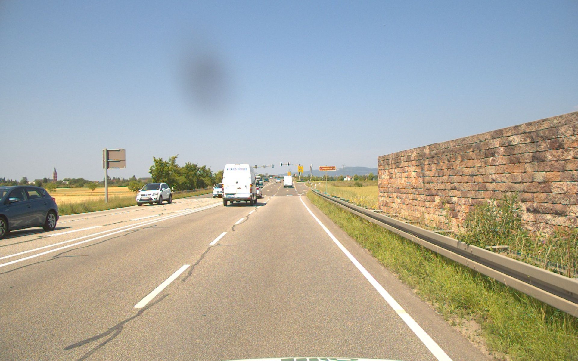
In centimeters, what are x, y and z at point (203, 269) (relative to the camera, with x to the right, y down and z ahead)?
(-158, 155, 855)

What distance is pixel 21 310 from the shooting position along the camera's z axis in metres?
5.85

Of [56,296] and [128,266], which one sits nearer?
[56,296]

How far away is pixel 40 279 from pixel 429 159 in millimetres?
9214

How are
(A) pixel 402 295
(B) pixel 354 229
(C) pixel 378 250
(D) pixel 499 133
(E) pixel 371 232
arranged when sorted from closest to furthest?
(A) pixel 402 295
(D) pixel 499 133
(C) pixel 378 250
(E) pixel 371 232
(B) pixel 354 229

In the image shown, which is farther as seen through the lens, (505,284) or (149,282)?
(149,282)

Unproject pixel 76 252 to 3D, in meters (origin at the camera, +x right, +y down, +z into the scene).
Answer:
(-4.81, 1.58, 10.76)

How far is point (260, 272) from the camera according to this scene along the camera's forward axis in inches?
325

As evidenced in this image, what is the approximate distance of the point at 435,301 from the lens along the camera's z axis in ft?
20.9

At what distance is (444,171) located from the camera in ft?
38.1

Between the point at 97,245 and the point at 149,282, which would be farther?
the point at 97,245

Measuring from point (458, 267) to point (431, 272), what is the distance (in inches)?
29.3

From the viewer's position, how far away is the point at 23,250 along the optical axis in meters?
11.0

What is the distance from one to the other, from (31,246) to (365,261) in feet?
26.7

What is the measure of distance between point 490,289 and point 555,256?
85 centimetres

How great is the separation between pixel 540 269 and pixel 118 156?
4752cm

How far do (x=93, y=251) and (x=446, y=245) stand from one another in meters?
7.68

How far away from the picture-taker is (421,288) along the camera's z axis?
715 centimetres

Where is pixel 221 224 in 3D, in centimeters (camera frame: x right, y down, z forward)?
(-262, 163, 1763)

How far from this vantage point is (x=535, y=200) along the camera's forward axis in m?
7.88

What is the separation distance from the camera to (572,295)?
13.4 feet

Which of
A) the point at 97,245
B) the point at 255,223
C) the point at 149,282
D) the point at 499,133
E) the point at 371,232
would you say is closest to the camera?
the point at 149,282

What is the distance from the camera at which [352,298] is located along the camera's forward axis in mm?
6438
